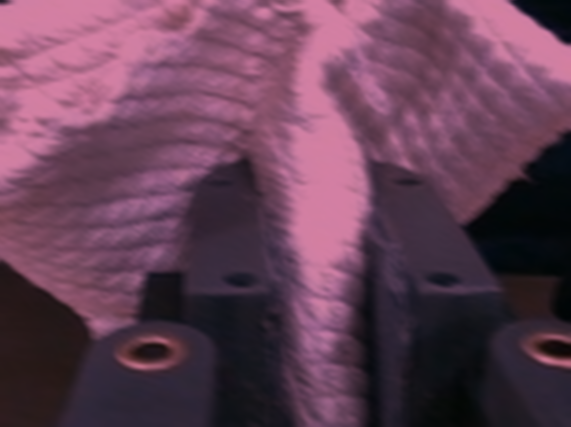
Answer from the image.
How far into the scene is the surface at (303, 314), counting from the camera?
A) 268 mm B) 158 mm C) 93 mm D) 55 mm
C
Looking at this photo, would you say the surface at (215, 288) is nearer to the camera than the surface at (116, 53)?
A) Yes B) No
A
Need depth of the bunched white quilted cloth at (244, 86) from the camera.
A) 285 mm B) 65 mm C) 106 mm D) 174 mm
C
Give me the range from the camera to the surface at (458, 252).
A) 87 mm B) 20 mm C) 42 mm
A
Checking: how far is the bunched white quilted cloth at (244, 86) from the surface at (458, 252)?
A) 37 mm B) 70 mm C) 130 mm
A
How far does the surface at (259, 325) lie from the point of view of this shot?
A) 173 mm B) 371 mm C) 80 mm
C
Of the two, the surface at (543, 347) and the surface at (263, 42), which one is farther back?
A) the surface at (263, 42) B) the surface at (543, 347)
A
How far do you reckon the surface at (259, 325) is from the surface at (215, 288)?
6 mm.
